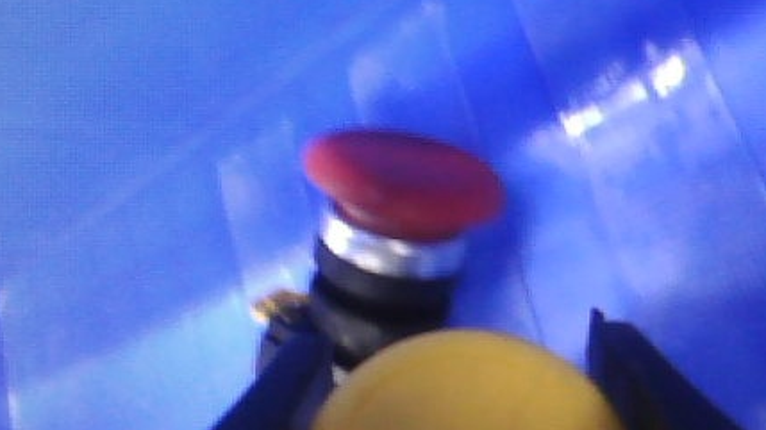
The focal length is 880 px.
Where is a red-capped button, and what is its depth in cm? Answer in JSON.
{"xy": [400, 184], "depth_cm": 16.0}
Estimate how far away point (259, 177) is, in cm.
23.4
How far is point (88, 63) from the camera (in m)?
0.195
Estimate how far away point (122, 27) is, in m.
0.185
